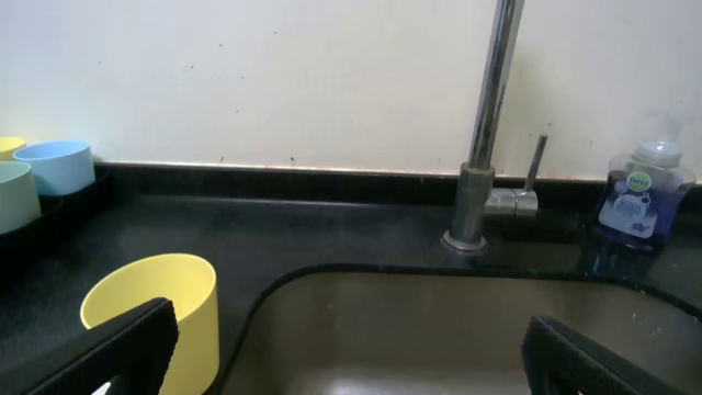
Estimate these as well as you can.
**Does the yellow cup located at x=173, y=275 miss out on being the less distant of it and the faucet from the lens?**
No

**A list of the two items meant to run from left to right was accidentally written right to left. Which item heads that mistaken list, the yellow cup or the faucet?**
The faucet

**To stack the yellow cup on top of the faucet, which way across the picture must the yellow cup be moved, left or right?**
Right

**Sorting objects by depth in ascending order, with depth measured from the camera, which comes first, the yellow cup or the faucet?**
The yellow cup

